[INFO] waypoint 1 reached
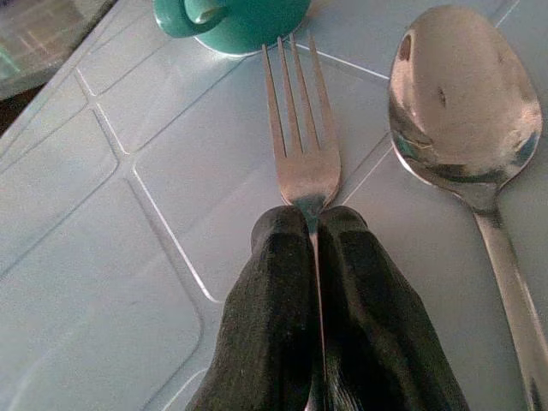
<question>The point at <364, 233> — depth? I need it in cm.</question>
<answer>7.5 centimeters</answer>
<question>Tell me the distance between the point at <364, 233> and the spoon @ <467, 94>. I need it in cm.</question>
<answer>6.4 centimeters</answer>
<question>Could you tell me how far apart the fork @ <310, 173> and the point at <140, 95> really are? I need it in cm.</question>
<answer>13.9 centimeters</answer>
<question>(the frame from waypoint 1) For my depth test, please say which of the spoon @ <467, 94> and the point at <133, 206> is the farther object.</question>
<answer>the point at <133, 206></answer>
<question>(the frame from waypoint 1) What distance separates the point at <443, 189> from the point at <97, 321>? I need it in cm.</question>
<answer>12.1 centimeters</answer>
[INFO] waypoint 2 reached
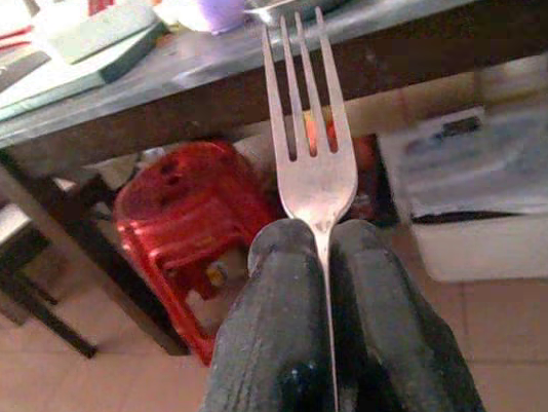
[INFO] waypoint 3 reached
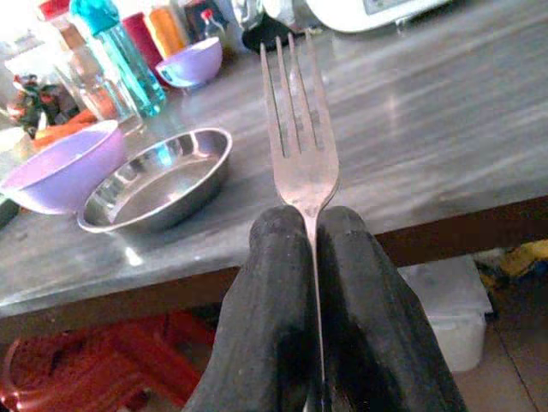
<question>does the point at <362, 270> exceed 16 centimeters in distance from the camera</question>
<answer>no</answer>
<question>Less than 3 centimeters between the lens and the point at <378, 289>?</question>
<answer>no</answer>
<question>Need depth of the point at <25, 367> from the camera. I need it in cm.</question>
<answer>60.9 centimeters</answer>
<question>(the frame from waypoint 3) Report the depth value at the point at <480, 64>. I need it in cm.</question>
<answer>28.8 centimeters</answer>
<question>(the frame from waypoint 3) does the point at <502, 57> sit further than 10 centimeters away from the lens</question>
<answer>yes</answer>
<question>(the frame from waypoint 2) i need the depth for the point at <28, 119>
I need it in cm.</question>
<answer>63.6 centimeters</answer>
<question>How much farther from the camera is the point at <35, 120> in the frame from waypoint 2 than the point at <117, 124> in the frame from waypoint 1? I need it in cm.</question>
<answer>40.8 centimeters</answer>
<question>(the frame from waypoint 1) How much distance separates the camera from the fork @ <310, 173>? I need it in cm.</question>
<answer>12.0 centimeters</answer>
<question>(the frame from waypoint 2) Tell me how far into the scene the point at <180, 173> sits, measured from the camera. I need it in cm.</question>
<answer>87.4 centimeters</answer>
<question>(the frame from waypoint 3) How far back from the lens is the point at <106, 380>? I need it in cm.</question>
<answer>59.0 centimeters</answer>
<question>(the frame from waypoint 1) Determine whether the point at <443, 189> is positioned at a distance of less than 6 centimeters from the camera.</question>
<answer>no</answer>
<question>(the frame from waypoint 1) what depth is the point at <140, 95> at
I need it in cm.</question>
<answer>20.7 centimeters</answer>
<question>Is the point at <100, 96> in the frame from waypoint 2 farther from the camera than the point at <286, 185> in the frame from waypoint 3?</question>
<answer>yes</answer>
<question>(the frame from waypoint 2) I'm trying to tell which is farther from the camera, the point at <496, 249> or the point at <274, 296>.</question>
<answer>the point at <496, 249></answer>
